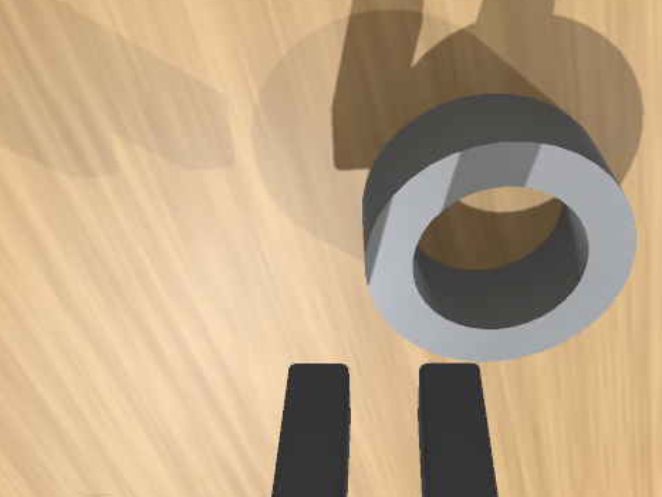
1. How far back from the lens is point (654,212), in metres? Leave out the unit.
0.154
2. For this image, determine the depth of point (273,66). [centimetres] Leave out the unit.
13.7
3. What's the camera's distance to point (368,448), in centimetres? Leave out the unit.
19.6
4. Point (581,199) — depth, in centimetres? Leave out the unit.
13.1
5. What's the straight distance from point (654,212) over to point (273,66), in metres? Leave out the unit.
0.082
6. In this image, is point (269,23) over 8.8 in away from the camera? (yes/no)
no
